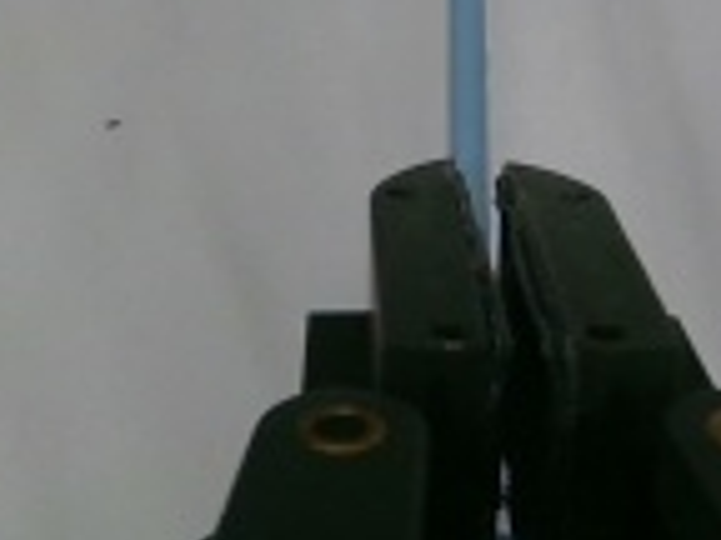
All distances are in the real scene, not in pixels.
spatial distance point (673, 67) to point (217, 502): 3.6 in
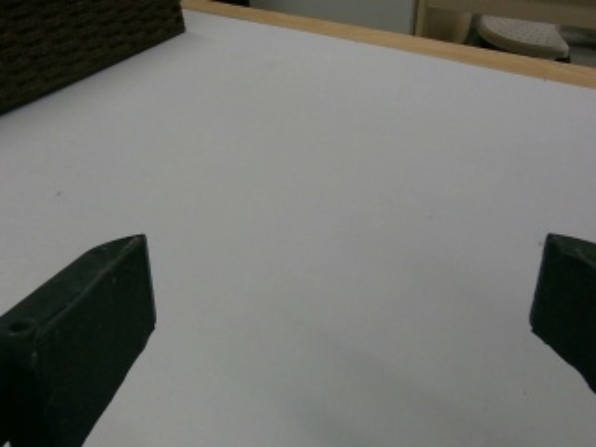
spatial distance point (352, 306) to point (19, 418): 6.4 in
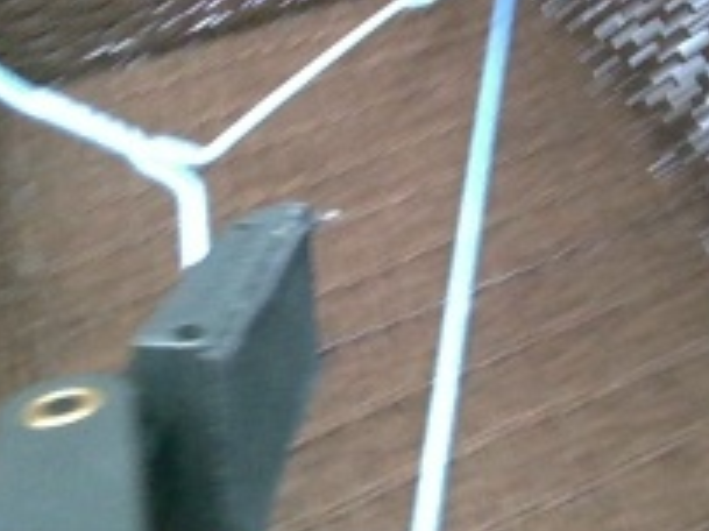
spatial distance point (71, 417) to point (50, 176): 11.3 in
